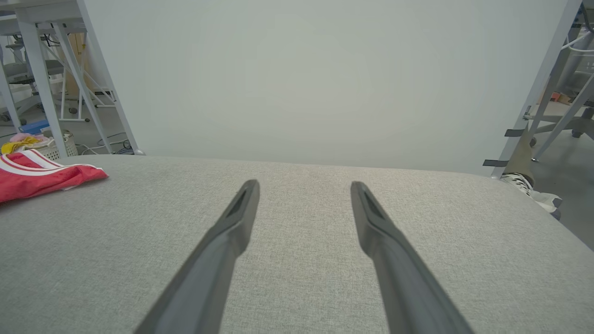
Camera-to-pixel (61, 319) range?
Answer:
Its depth is about 0.207 m.
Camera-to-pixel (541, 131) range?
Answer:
Its depth is about 1.274 m.
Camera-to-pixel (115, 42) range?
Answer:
Its depth is about 0.627 m.
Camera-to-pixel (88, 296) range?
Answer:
Its depth is about 0.225 m.
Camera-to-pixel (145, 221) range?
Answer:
Its depth is about 0.315 m.
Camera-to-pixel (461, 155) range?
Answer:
Its depth is about 0.628 m.
